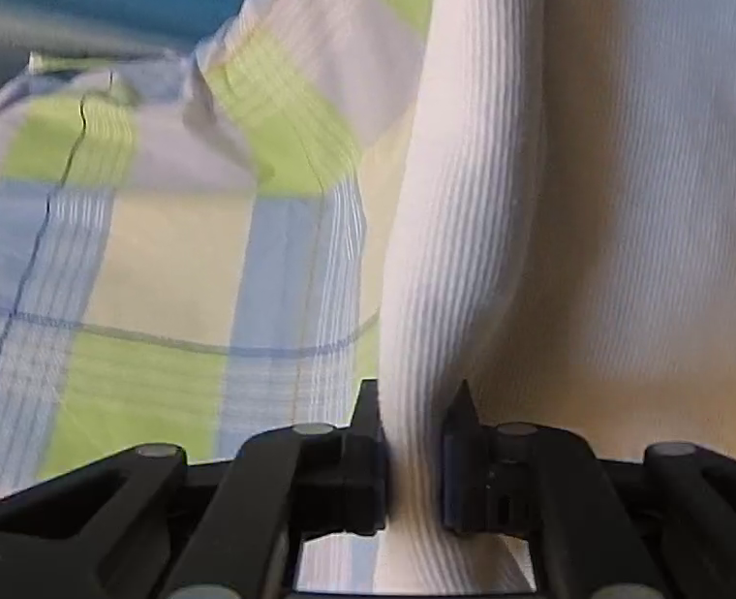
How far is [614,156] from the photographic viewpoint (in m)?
0.16

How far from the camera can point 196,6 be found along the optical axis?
83.4cm

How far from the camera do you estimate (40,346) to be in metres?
0.62

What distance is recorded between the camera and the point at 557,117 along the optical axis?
0.519 ft

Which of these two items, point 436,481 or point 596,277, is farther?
point 596,277

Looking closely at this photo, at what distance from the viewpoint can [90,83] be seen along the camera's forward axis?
76.5 cm

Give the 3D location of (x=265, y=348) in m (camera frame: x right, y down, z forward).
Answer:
(-0.095, 0.046, 0.666)

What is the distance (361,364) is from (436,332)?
1.561ft

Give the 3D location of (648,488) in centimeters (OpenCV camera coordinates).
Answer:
(3.6, 2.5, 8.6)

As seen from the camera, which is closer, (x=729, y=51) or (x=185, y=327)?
(x=729, y=51)

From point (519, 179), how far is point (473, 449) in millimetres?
50

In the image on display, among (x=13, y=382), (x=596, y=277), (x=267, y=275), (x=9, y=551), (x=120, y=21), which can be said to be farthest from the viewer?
(x=120, y=21)

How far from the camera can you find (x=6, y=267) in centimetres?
65.2

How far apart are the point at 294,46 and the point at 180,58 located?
0.763 ft

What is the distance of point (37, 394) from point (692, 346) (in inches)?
22.85

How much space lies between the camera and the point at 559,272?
156 mm

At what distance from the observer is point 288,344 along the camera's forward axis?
0.67m

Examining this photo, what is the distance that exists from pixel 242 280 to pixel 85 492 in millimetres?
614

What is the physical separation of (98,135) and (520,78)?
0.70m

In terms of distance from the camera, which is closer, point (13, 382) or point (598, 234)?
point (598, 234)

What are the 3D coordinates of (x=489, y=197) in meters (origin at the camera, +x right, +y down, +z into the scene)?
(0.022, -0.018, 0.129)

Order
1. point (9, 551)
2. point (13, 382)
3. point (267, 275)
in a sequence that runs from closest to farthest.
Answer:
point (9, 551) → point (13, 382) → point (267, 275)

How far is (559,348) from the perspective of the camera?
15.7 cm
